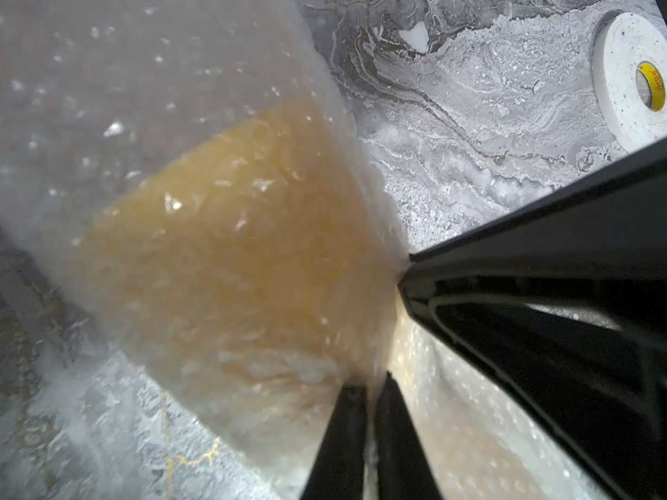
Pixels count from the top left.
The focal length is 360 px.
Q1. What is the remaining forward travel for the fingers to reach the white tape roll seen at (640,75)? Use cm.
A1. The white tape roll seen at (640,75): 27.1 centimeters.

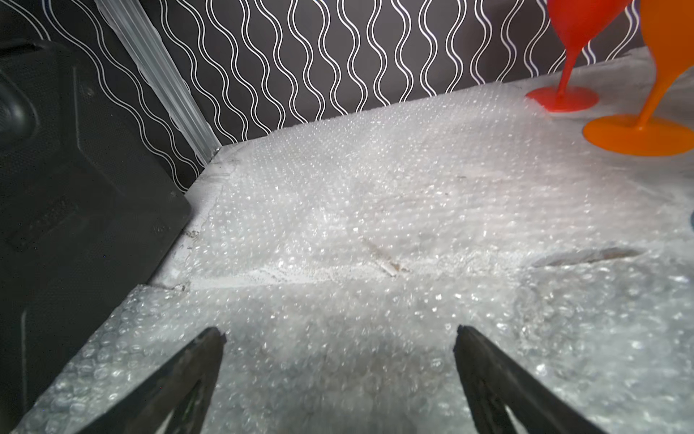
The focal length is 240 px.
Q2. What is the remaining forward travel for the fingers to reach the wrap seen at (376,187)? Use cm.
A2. The wrap seen at (376,187): 19.0 centimeters.

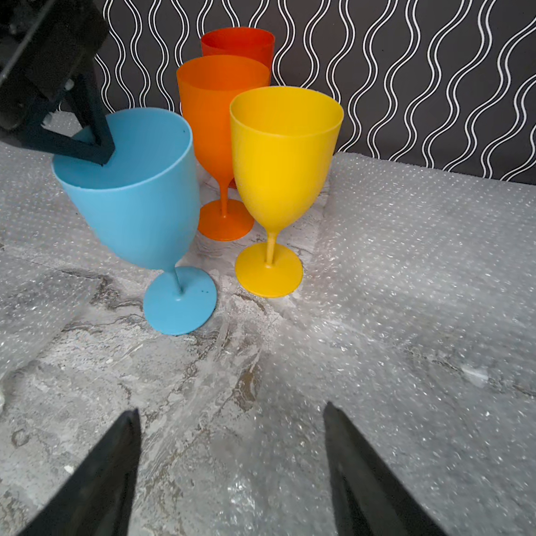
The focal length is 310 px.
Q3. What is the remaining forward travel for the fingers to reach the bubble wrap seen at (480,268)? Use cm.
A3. The bubble wrap seen at (480,268): 25.3 centimeters.

